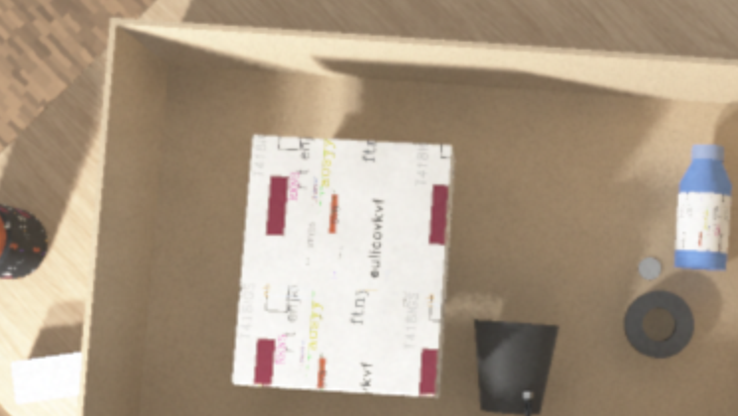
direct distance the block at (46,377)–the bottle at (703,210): 63.1 cm
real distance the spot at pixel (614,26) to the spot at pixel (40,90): 103.7 cm
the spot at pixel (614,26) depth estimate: 121.4 cm
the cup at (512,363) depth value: 111.9 cm
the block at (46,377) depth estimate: 120.5 cm
